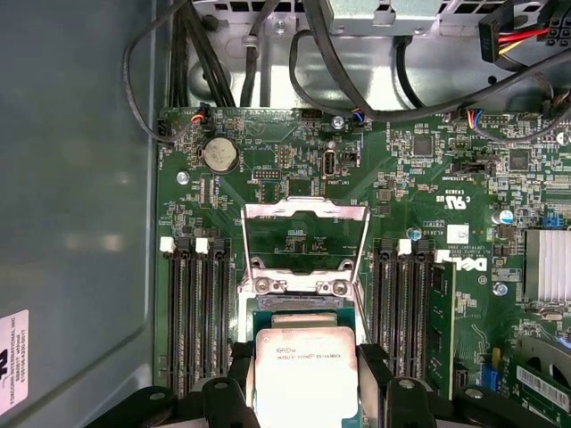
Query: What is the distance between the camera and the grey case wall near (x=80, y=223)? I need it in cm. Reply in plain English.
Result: Measured from the camera, the grey case wall near (x=80, y=223) is 14.5 cm away.
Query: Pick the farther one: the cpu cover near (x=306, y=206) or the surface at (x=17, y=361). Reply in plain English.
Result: Depth comparison of the cpu cover near (x=306, y=206) and the surface at (x=17, y=361): the farther is the cpu cover near (x=306, y=206).
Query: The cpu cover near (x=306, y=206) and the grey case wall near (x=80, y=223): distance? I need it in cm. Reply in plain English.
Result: Going straight from the cpu cover near (x=306, y=206) to the grey case wall near (x=80, y=223) covers 9.7 cm.
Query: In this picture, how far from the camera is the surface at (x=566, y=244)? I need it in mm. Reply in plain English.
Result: The range from the camera to the surface at (x=566, y=244) is 203 mm.
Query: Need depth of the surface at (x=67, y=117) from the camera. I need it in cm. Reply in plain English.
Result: The z-distance from the camera to the surface at (x=67, y=117) is 13.3 cm.
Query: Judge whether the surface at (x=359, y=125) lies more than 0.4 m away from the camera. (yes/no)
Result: no
